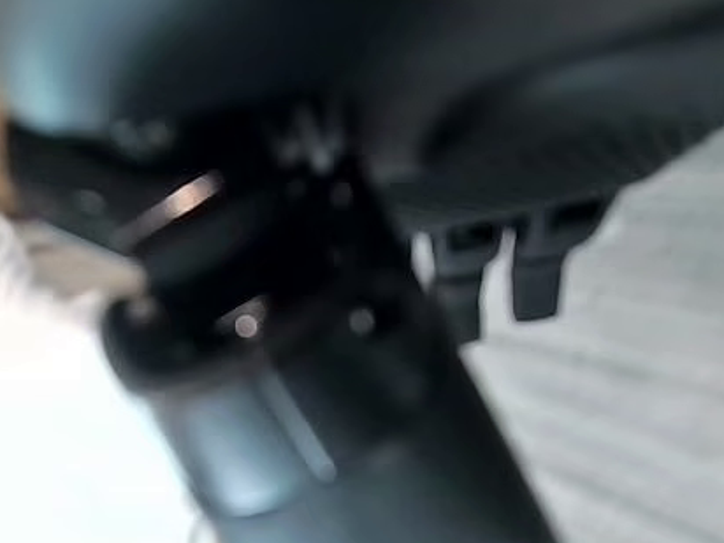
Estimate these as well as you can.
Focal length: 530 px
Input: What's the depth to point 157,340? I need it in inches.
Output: 2.4
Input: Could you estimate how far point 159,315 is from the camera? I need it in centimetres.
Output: 6.3
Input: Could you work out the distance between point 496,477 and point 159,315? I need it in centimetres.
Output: 4.9
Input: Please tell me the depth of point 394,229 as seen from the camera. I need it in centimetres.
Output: 7.2
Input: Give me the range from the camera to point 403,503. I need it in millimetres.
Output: 63
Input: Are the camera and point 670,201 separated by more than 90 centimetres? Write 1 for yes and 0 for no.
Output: 0
